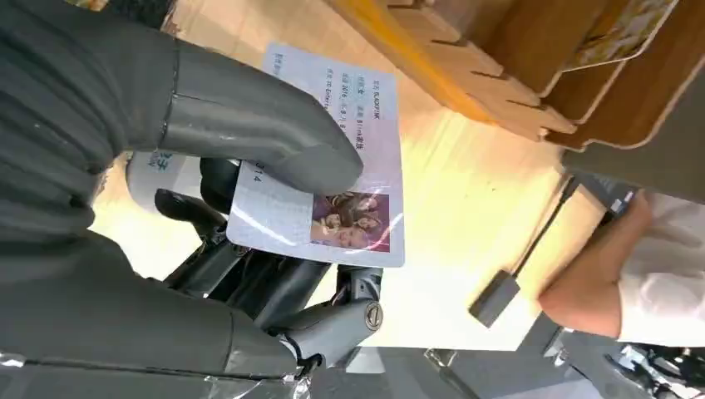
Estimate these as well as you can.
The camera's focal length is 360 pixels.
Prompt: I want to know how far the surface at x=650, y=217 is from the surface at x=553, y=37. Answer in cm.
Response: 54.4 cm

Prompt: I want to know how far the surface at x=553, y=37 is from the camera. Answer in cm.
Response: 17.2 cm

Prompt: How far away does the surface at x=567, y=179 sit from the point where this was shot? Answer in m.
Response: 0.465 m

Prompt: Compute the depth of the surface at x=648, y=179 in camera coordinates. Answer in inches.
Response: 12.8 in

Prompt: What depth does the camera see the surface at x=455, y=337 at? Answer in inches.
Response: 18.5 in

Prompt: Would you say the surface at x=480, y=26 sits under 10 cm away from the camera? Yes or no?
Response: no

